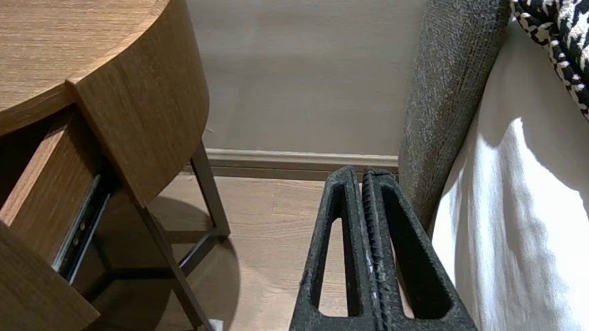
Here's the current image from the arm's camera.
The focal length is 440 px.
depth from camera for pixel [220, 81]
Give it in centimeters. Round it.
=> 75cm
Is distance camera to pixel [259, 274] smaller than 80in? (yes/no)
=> yes
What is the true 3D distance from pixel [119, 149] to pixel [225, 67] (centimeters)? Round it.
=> 40cm
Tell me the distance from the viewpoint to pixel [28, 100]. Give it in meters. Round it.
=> 0.30m
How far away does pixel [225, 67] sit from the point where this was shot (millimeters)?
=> 726mm
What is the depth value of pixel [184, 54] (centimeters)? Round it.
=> 40cm
